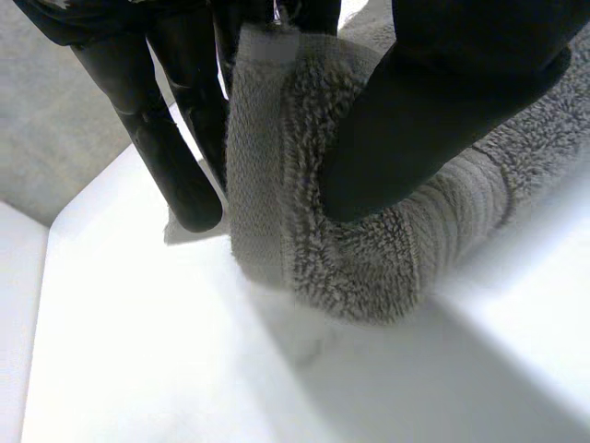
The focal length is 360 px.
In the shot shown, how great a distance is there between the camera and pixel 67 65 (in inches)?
21.65

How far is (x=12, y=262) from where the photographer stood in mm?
483

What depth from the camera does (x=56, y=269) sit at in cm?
49.0

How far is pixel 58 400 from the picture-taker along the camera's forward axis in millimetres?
314

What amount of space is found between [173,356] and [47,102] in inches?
20.01

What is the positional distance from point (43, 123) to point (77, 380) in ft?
1.461

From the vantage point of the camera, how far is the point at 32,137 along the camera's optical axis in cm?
57.2

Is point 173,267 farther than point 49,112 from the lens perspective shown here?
No

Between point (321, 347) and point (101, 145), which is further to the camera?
point (101, 145)

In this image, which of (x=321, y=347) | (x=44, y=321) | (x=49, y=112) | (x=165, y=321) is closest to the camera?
(x=321, y=347)

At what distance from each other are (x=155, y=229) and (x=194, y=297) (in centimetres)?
14.2

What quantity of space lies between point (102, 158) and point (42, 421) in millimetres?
449

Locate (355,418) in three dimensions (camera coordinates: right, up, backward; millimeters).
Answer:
(28, -92, -171)

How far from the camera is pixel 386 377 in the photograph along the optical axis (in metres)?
0.173

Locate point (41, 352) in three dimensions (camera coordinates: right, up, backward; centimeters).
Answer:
(-27.0, -13.6, -38.1)

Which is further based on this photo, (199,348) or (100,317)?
(100,317)

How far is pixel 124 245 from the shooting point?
0.421 m

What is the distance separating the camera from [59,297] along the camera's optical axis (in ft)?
1.426

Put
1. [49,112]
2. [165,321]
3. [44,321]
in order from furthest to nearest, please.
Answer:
[49,112], [44,321], [165,321]

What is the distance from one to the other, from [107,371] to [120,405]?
0.044m

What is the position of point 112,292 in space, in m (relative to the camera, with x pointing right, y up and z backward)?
(-0.189, -0.070, -0.372)

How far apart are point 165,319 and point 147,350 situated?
26mm

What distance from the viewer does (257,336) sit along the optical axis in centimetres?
23.3
